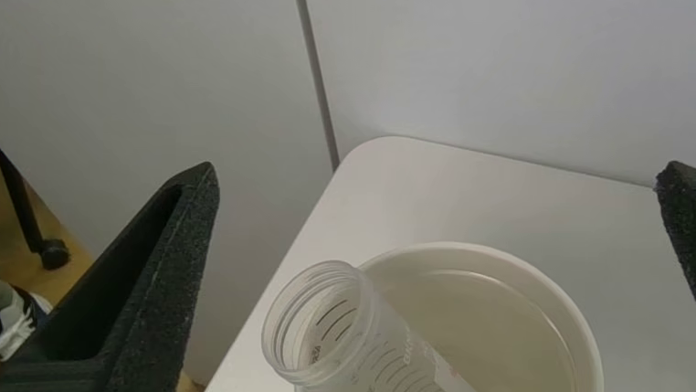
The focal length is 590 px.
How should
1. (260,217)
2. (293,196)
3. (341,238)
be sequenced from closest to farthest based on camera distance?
(341,238) → (293,196) → (260,217)

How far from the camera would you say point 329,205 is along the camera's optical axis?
1.143 ft

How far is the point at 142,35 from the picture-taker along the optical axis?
0.417 meters

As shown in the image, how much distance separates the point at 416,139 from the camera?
367 mm

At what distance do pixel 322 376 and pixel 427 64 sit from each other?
0.202 metres

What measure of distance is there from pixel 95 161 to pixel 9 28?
0.161 meters

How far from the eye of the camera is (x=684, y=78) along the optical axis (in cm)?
25.7

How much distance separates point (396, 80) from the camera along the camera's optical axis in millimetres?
338

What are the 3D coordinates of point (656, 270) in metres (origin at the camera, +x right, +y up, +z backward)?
(0.156, -0.038, -0.287)

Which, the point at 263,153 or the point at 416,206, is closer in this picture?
the point at 416,206

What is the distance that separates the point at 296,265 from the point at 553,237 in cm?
13.9

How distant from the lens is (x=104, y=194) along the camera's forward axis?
665 millimetres

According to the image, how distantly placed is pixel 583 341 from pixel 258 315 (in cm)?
17.9

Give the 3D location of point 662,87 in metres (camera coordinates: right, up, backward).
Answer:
(0.147, 0.051, -0.265)

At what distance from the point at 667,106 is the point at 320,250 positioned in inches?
7.52

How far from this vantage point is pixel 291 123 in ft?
1.368

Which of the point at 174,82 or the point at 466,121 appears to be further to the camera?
the point at 174,82

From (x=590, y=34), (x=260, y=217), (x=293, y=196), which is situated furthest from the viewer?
(x=260, y=217)

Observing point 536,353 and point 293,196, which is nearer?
point 536,353

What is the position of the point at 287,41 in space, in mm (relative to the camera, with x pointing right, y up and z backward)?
(-35, 92, -355)

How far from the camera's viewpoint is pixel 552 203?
1.056 ft

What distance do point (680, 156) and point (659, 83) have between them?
4.6 cm

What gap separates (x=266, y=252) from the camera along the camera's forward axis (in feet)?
1.939
